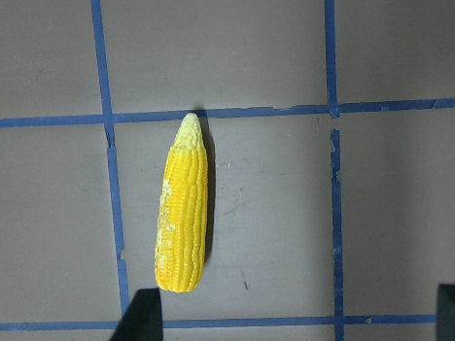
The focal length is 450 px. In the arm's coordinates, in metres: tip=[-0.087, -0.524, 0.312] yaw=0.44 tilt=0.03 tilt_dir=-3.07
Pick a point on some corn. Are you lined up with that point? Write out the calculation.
Corn: at (181, 235)
Where the gripper would land: (284, 159)
Gap right in the picture ≈ -0.103 m
Gap up in the picture ≈ -0.069 m
Picture right, in the arm's axes = (cos(yaw), sin(yaw)) = (cos(0.44), sin(0.44)) = (0.905, 0.426)
Picture up, in the arm's axes = (-sin(yaw), cos(yaw)) = (-0.426, 0.905)
Move = gap right × picture right + gap up × picture up = -0.103 × (0.905, 0.426) + (-0.069) × (-0.426, 0.905) = (-0.064, -0.106) m
New position = tip + move = (-0.087, -0.524) + (-0.064, -0.106) = (-0.151, -0.630) m
Distance to move = √((-0.064)² + (-0.106)²) = 0.124 m
Lined up (within 0.02 m)? 0.124 ≥ 0.02, so no
